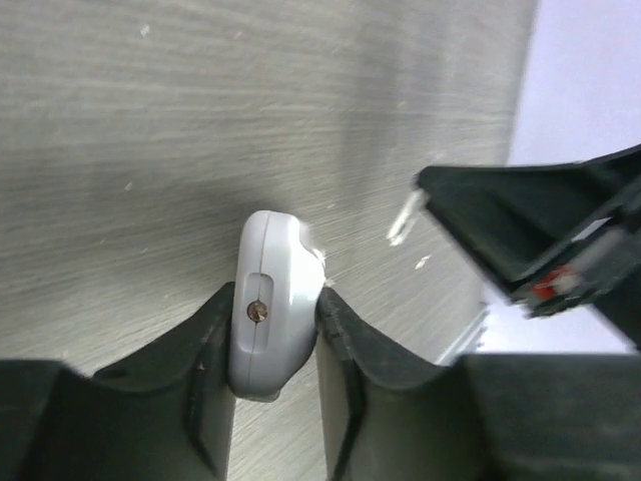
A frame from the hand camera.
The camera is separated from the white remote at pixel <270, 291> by 12 centimeters.
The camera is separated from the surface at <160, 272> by 17 centimeters.
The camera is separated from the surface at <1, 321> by 12 centimeters.
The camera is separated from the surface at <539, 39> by 60 centimeters.
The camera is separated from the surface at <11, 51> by 11 centimeters.
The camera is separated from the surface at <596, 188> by 22 centimeters.
